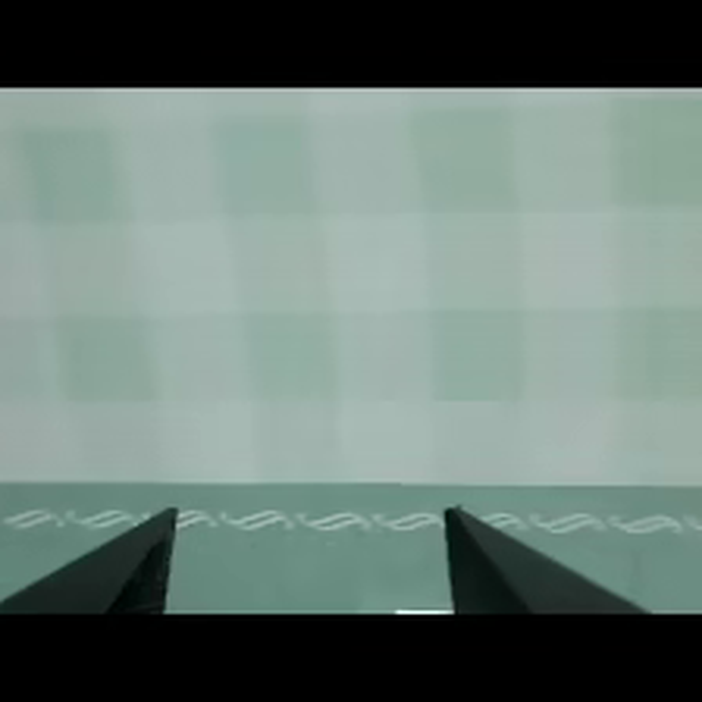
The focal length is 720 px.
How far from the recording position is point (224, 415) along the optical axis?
1.114 feet

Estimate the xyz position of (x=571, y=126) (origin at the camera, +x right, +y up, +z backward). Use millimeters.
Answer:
(114, 113, -308)

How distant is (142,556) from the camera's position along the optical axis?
0.162m

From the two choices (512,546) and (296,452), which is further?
(296,452)

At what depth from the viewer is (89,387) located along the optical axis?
1.110ft

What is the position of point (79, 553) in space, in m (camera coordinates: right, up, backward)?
(-0.112, -0.081, -0.359)

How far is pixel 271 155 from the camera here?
315 millimetres

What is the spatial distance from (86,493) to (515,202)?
0.242 m

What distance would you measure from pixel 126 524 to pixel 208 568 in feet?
0.150

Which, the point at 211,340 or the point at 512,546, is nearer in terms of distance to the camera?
the point at 512,546

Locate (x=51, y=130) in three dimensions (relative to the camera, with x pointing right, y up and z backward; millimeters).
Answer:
(-110, 114, -314)

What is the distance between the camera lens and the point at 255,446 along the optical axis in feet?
1.124

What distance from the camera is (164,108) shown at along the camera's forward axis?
312mm

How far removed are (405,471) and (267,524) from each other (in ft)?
0.236

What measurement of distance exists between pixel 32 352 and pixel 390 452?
0.174 m

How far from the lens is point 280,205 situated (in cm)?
31.9

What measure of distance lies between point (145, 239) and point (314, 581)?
0.183m

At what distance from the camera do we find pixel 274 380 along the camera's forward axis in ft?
1.101

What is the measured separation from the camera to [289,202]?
31.9 cm

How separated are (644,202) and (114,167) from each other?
23.3 cm
